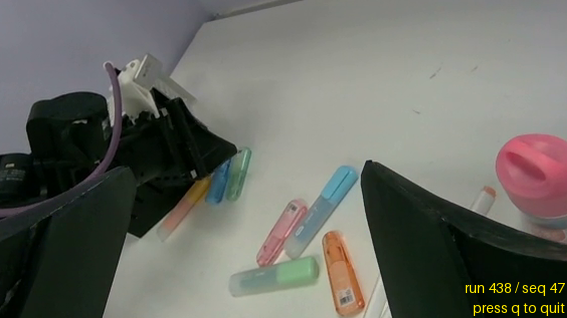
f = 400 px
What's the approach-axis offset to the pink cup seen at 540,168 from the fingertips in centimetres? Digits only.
4
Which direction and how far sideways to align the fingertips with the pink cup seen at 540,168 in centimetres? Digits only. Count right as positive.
+16
